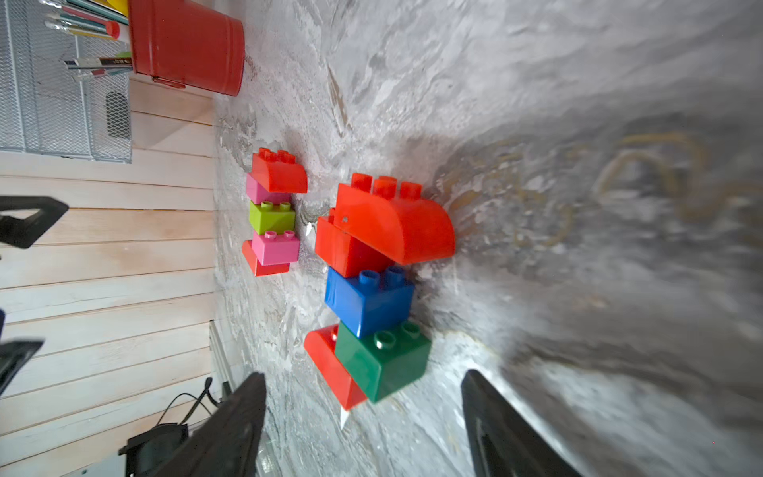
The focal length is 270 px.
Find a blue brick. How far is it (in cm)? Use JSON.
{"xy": [369, 300], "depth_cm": 11.4}
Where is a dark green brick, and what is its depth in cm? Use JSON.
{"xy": [382, 360], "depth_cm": 11.0}
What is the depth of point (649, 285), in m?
0.07
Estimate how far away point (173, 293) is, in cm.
62.5
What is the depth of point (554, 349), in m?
0.09
